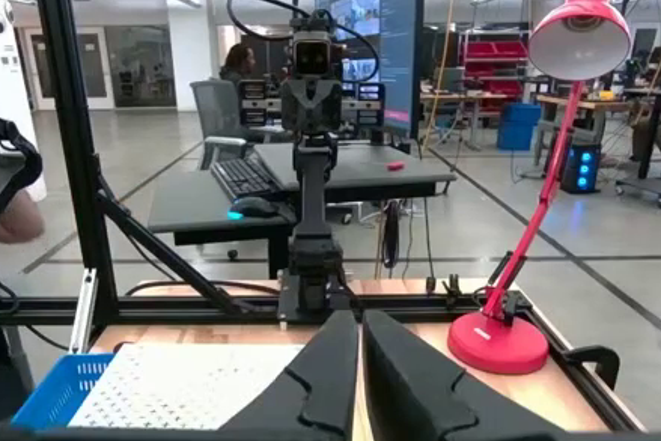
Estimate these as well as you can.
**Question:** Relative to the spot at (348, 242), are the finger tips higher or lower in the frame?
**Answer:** In the frame, the finger tips appear lower than the spot at (348, 242).

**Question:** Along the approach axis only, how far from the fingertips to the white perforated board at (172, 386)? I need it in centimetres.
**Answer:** About 29.7 centimetres.

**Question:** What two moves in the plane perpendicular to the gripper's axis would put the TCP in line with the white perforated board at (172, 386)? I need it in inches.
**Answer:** You'd move 5.7 inches left and 9.3 inches down.

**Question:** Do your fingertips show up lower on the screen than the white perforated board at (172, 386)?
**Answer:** No.

